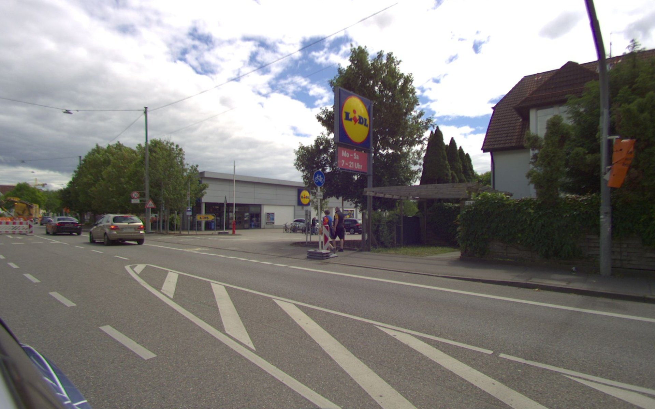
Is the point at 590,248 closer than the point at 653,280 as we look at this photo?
No

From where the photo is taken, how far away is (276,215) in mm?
48921

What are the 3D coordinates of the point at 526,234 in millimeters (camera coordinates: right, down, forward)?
(5944, 875, 9923)

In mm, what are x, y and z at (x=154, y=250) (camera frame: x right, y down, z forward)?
(-7394, 2011, 14945)

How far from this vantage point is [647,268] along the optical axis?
8271mm

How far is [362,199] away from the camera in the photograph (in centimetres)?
1872

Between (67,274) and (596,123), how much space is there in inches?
597

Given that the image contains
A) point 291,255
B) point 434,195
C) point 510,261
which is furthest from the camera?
point 434,195

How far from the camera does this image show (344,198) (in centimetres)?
2020

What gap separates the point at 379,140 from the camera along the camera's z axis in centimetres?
1920

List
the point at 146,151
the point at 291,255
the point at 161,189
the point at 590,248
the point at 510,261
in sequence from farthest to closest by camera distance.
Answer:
the point at 146,151 > the point at 161,189 > the point at 291,255 > the point at 510,261 > the point at 590,248

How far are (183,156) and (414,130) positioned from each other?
19121mm

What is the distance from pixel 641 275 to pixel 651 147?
115 inches

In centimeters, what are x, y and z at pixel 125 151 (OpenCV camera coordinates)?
(-2184, -553, 3763)

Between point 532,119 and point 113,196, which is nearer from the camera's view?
point 532,119

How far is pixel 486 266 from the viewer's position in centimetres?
974

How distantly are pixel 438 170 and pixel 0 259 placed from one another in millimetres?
18418

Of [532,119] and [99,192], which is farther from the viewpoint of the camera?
[99,192]

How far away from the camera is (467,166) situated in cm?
2051

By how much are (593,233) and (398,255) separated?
18.7 feet

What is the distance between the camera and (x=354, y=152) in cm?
1639

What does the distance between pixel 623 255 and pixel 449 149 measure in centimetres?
1230

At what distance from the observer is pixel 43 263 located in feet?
32.8
